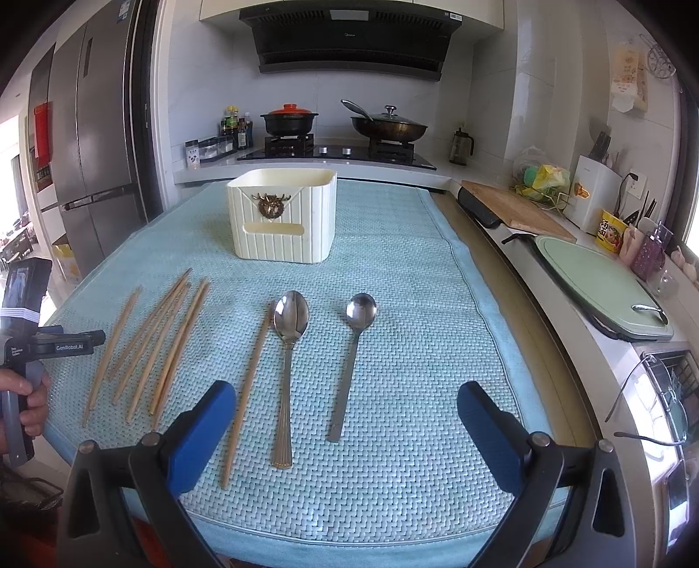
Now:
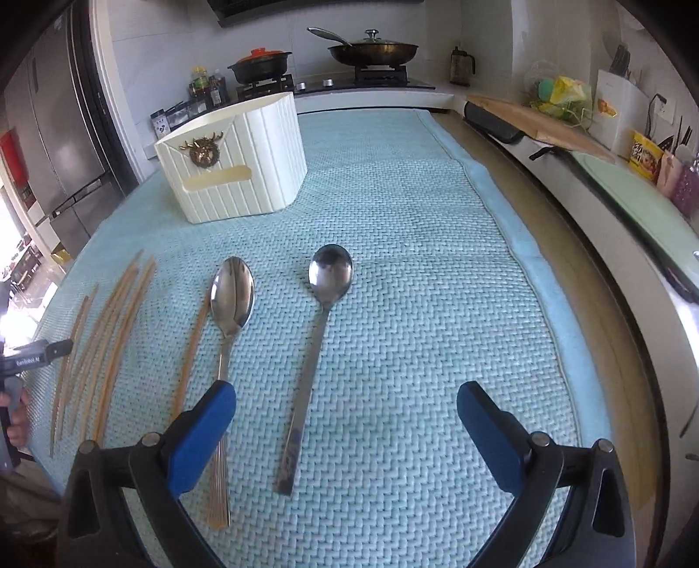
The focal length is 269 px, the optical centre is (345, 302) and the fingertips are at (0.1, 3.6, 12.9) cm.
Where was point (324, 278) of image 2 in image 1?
[358, 314]
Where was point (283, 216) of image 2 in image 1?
[320, 269]
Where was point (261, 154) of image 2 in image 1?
[314, 219]
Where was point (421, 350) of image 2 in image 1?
[417, 362]
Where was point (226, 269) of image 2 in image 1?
[289, 298]
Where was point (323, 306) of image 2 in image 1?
[355, 332]
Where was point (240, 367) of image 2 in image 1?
[299, 363]
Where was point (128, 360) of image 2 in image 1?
[190, 351]
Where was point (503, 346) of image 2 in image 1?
[468, 364]
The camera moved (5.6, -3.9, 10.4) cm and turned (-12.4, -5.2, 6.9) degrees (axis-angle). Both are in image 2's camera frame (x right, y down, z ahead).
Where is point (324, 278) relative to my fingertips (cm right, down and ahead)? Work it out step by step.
Match in image 1: (358, 314)
Lens distortion: small
Corrected for the turn = (358, 314) rotated by (12.4, 5.2, -6.9) degrees = (381, 252)
Shift in x = 381 − 324 = 57 px
Pixels from centre = 381 − 345 = 36 px
Depth = (focal length × move right − pixels from centre × move ahead) / shift = (269 × 5.6 − 36 × 10.4) / 57 = (1506.4 − 374.4) / 57 = 1132 / 57 = 19.9 cm
Right of the camera = (x − centre x) × depth / focal length = (324 − 345) × 19.9 / 269 = -1.6 cm
Down from the camera = (y − centre y) × depth / focal length = (278 − 302) × 19.9 / 269 = -1.8 cm
Offset = (right, down, depth) − fingertips = (-1.6, -1.8, 19.9) − (0.1, 3.6, 12.9) = (-1.7, -5.4, 7.0) cm
Would closing now pinch that exact spot? no
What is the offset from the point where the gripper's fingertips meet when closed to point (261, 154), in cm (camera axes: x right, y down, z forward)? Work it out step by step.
Match in image 1: (314, 219)
Lens distortion: too large to triangulate
Estimated depth ≈ 23.6 cm
Right of the camera ≈ -8.6 cm
Down from the camera ≈ -15.2 cm
Offset = (right, down, depth) − fingertips = (-8.6, -15.2, 23.6) − (0.1, 3.6, 12.9) = (-8.7, -18.8, 10.7) cm
Would closing now pinch that exact spot? no
